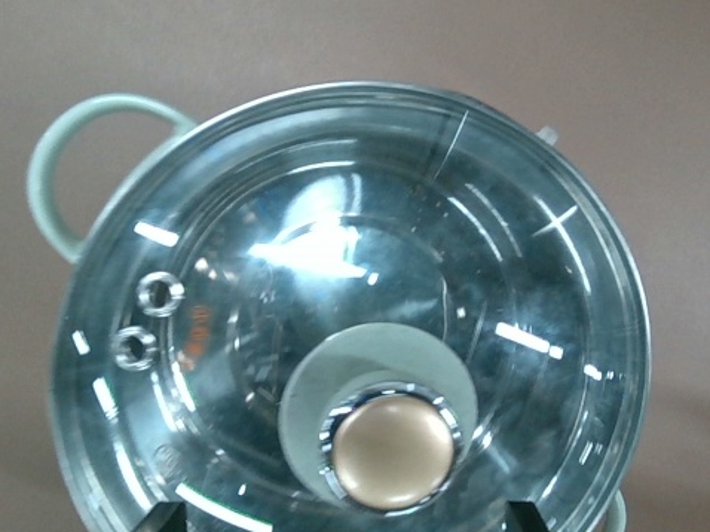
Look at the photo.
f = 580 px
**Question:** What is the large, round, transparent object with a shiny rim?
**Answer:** A glass lid

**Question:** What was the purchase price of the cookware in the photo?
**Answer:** The price cannot be determined from the photo.

**Question:** how far is the tan knob at <391, 453> in front of gripper along the direction its pointing
(Unit: m)
**Answer:** 0.009

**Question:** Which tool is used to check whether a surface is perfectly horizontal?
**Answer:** A spirit level

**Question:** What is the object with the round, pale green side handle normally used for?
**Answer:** It is normally used for cooking food.

